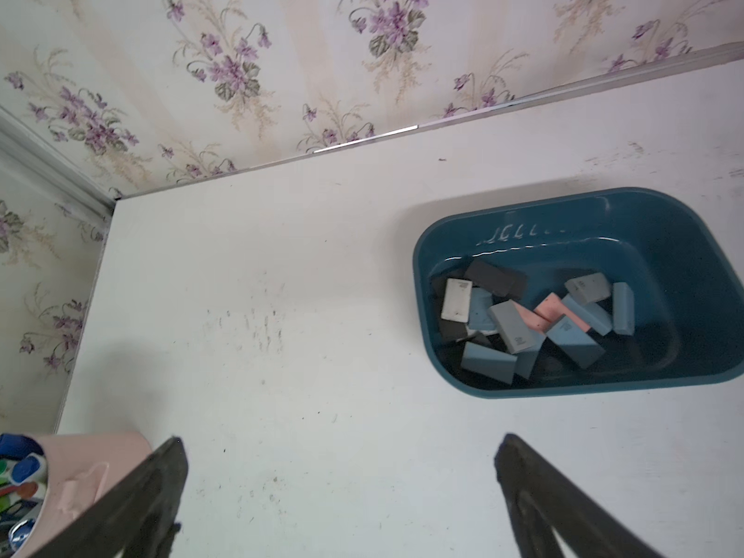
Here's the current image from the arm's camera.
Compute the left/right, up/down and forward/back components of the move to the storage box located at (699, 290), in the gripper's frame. right: 30.4 cm, down: 4.3 cm, forward: 17.0 cm
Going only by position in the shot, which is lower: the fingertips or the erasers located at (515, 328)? the fingertips
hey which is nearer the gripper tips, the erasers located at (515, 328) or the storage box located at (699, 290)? erasers
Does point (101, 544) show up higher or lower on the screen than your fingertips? lower
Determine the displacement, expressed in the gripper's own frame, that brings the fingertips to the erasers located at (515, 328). right: 16.1 cm, down: 8.5 cm, forward: 17.8 cm
